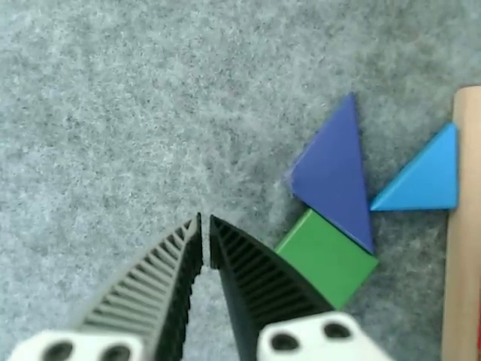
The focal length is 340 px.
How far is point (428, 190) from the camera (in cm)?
13.6
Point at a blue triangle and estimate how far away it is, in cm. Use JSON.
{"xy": [425, 181], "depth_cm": 13.6}
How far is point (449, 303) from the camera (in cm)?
14.3
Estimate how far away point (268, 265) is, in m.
0.100
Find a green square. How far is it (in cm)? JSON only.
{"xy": [327, 256], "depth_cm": 13.8}
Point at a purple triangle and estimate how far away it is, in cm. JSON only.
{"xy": [334, 177], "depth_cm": 13.8}
